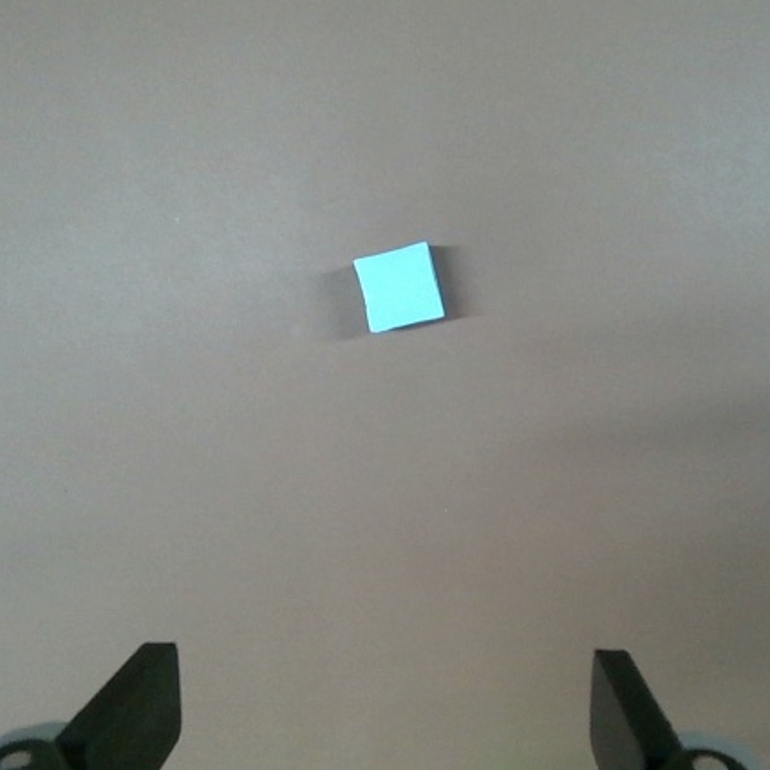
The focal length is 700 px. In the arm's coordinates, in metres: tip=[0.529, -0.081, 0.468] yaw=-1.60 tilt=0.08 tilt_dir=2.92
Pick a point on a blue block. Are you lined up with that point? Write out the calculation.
Blue block: pixel (400, 286)
Going straight down, the gripper lands at: (426, 409)
Gap right in the image ≈ -0.018 m
Gap up in the image ≈ 0.106 m
Image right, in the arm's axes = (cos(yaw), sin(yaw)) = (cos(-1.60), sin(-1.60)) = (-0.029, -1.000)
Image up, in the arm's axes = (-sin(yaw), cos(yaw)) = (1.000, -0.029)
Move = gap right × image right + gap up × image up = -0.018 × (-0.029, -1.000) + 0.106 × (1.000, -0.029) = (0.107, 0.015) m
New position = tip + move = (0.529, -0.081) + (0.107, 0.015) = (0.636, -0.066) m
Distance to move = √(0.107² + 0.015²) = 0.108 m
Lined up (within 0.02 m)? 0.108 ≥ 0.02, so no
